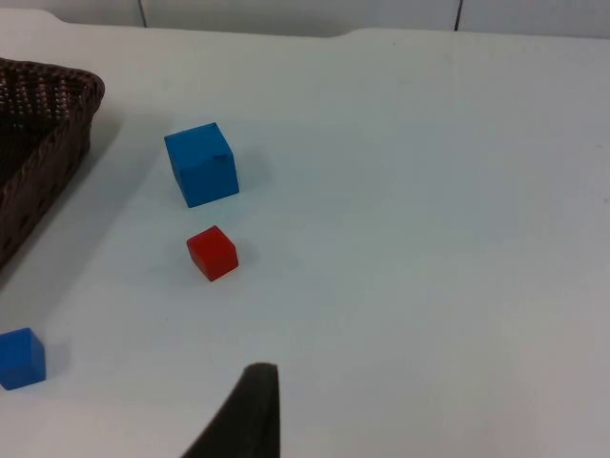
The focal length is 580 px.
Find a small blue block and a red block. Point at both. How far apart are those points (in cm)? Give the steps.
Small blue block: at (200, 153), depth ≈ 50.3 cm
Red block: at (213, 252), depth ≈ 46.4 cm
Offset in the image plane ≈ 8.7 cm
Depth offset = 50.3 - 46.4 = 3.9 cm
Straight-line distance = √(offset in the image plane² + depth offset²) = √(8.7² + 3.9²) = 9.5 cm
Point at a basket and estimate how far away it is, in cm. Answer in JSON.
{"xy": [50, 102], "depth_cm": 57.5}
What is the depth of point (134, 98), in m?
0.641
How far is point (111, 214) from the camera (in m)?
0.529
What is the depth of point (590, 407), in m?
0.399
